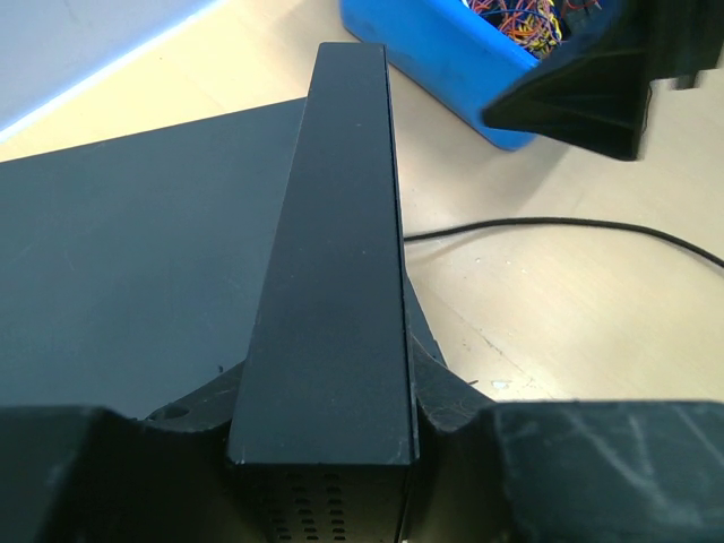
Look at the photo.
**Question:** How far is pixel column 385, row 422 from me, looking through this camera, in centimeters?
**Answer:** 7 cm.

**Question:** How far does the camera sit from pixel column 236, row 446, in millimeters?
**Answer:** 65 mm.

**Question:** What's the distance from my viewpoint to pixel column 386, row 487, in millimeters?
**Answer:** 69 mm.

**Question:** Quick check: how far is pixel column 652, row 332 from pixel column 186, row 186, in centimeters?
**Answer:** 44 cm.

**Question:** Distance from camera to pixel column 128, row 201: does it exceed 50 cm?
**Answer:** No.

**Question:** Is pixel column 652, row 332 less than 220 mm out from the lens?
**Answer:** No.

